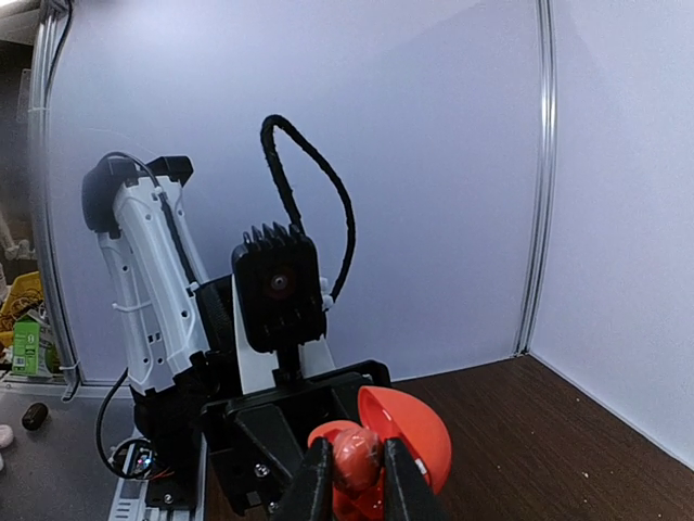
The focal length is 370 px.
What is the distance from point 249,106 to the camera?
1.856ft

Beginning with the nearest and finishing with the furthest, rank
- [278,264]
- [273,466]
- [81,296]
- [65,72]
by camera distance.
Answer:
[273,466] < [278,264] < [65,72] < [81,296]

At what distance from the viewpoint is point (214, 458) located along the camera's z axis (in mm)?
156

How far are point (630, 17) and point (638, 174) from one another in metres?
0.313

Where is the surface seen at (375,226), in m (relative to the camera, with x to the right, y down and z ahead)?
(0.044, -0.060, 0.683)

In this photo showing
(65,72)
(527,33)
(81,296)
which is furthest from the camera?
(527,33)

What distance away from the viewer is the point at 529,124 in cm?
72.8

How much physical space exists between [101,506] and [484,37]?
1046 millimetres

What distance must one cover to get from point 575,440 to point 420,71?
72.0cm

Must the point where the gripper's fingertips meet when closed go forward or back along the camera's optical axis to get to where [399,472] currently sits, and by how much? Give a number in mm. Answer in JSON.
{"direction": "back", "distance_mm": 20}

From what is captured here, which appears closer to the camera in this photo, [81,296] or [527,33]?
[81,296]

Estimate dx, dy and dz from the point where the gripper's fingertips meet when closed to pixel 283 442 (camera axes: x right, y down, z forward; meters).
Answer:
(-0.029, 0.019, 0.042)

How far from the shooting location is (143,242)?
29.8cm

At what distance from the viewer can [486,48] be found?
655 millimetres

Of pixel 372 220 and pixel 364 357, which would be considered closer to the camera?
pixel 372 220

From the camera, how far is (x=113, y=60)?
47.3 cm

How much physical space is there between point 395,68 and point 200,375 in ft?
1.965

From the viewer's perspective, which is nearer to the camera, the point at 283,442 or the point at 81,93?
the point at 283,442

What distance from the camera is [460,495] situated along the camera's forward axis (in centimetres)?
40.8

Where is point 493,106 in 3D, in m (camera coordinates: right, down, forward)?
(0.298, -0.319, 0.692)

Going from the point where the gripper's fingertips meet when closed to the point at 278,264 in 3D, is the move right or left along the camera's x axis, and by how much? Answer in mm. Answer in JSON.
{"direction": "left", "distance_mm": 32}

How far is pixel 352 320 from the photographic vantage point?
0.718m

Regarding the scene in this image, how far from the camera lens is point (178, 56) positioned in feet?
1.663

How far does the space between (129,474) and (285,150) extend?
1.852ft

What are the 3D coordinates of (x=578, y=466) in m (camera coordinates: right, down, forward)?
(0.347, 0.319, 0.428)

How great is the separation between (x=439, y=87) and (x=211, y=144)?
0.437 meters

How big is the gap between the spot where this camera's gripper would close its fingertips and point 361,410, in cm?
2.9
